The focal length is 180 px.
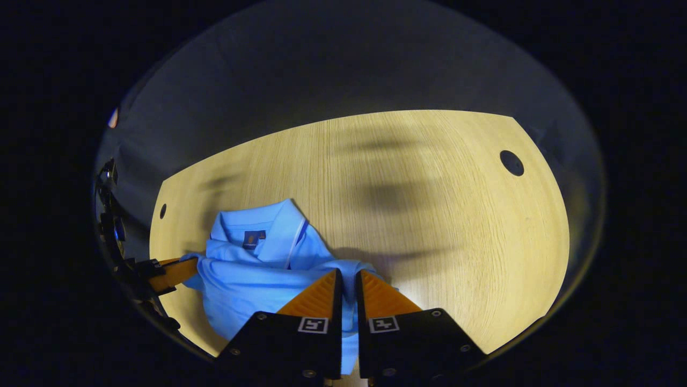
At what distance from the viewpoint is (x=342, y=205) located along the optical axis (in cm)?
20.9

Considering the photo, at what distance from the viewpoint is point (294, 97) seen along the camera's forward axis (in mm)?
214

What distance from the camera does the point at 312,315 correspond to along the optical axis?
73mm

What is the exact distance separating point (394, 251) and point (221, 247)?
23.4 centimetres

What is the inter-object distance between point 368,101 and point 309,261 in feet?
0.91

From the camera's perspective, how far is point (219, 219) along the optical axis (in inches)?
8.83

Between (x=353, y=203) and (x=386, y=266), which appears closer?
(x=386, y=266)

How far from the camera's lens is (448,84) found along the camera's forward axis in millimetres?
175

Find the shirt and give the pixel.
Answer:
[252,279]

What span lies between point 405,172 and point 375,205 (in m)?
0.06

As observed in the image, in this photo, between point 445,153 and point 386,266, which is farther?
point 445,153

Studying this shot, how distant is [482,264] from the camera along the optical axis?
0.14 m

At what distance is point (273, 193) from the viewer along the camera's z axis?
23.9 cm

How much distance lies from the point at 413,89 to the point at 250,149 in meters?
0.33

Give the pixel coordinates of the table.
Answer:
(429, 215)

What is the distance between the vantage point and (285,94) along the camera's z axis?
0.20 meters

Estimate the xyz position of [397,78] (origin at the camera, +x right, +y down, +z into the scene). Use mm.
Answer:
(76, -195, 181)

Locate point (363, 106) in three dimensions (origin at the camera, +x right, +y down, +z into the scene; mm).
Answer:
(31, -176, 252)

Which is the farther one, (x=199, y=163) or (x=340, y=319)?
(x=199, y=163)
